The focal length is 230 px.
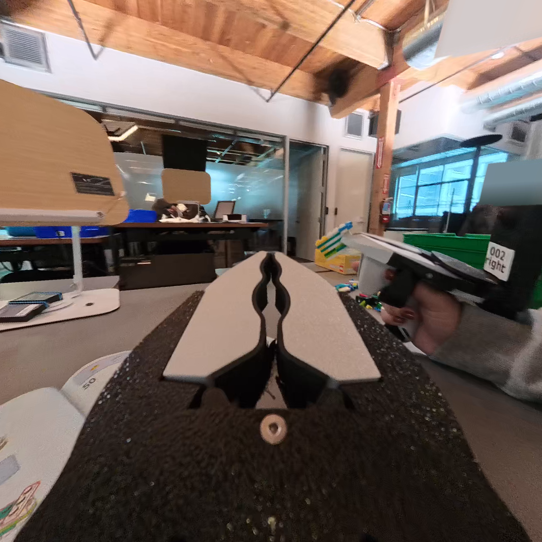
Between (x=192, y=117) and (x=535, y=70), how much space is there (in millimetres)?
4911

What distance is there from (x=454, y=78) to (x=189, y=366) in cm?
576.3

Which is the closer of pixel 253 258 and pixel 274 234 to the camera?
pixel 253 258

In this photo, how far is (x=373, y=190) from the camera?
146.94 inches

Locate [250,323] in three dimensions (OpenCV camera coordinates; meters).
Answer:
(-0.007, 0.019, 0.080)

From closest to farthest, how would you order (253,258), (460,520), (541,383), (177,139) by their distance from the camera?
(460,520) → (253,258) → (541,383) → (177,139)

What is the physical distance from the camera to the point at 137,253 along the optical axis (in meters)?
2.78

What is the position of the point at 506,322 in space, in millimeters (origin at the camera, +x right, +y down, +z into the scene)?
(221, 48, 213)

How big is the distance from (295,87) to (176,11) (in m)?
1.97

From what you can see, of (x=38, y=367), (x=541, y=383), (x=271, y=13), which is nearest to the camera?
(x=541, y=383)

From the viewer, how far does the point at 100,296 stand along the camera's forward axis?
46.3 centimetres

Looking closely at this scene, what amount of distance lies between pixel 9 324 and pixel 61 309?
62 millimetres

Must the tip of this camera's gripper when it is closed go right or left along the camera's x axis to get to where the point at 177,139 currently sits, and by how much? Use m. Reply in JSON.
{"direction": "left", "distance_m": 0.599}

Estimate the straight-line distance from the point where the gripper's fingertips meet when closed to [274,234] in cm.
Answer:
452.9

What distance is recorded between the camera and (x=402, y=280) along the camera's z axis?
0.749ft

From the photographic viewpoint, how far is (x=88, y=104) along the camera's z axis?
305.8 cm

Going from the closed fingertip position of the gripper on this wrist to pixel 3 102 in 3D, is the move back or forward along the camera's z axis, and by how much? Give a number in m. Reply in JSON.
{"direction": "forward", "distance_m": 0.214}

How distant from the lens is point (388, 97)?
3362 mm

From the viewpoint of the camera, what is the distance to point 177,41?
3.17 metres

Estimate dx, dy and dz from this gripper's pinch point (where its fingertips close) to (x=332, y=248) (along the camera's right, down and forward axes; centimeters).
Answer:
(7.2, -1.7, 12.5)

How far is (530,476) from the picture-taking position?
144 mm

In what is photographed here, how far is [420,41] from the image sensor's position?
230.8cm

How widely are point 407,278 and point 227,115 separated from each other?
437.9 cm

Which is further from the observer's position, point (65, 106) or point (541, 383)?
point (65, 106)

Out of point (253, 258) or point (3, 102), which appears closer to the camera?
point (253, 258)

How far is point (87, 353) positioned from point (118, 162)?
156.20 inches

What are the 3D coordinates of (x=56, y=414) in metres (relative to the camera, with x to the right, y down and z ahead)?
(-0.164, 0.110, 0.174)
